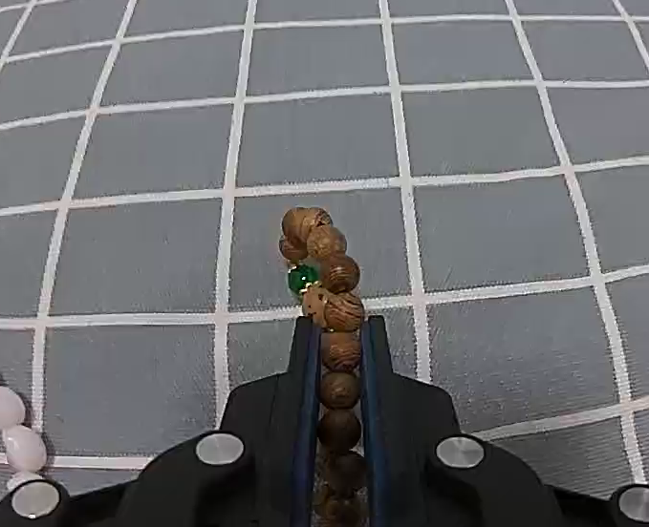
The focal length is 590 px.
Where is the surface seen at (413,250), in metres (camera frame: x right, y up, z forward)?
(0.023, 0.003, 0.155)

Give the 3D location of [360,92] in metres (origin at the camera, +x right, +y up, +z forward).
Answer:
(0.012, 0.055, 0.184)

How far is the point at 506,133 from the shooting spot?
17.4cm

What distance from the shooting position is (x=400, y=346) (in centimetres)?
14.3

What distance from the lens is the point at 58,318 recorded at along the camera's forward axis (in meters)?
0.147

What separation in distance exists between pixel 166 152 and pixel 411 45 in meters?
0.092

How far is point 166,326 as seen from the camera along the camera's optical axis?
147 mm

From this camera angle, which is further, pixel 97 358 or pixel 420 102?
pixel 420 102

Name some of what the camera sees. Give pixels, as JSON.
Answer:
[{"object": "brown wooden bead bracelet", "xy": [326, 278]}]

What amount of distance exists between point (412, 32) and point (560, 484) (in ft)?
0.512

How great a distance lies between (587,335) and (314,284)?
0.075 meters

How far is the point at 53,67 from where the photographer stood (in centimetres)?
19.4

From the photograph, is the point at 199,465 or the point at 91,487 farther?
the point at 91,487

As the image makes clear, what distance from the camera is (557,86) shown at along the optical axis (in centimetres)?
18.3

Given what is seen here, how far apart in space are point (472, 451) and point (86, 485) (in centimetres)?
9.9

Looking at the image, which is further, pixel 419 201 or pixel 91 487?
pixel 419 201

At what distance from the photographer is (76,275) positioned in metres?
0.153

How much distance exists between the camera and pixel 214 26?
0.664 feet
